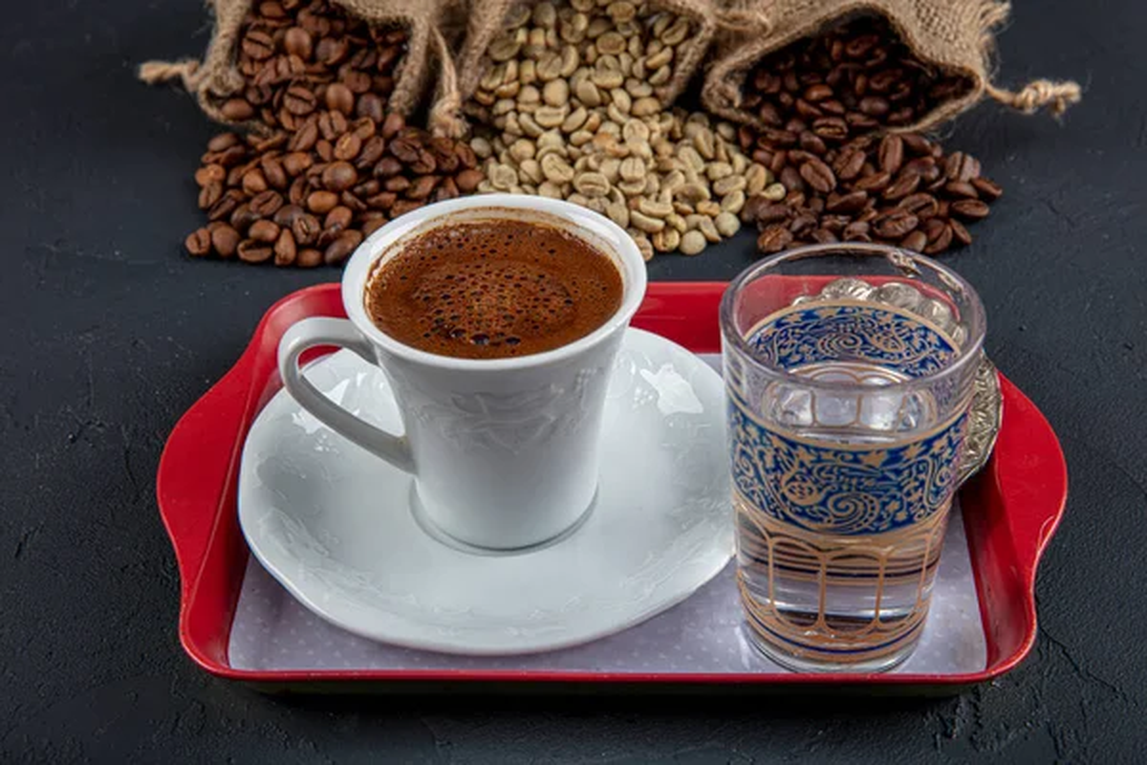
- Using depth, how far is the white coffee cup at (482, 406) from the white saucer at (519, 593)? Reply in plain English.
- Just about 5.0 cm.
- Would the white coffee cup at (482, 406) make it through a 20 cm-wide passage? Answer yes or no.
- Yes.
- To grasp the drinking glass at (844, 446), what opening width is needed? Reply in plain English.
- The drinking glass at (844, 446): about 5.1 cm.
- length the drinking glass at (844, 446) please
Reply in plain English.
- I make the drinking glass at (844, 446) about 9.4 cm.
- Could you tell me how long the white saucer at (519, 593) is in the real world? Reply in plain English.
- Estimated 11.6 cm.
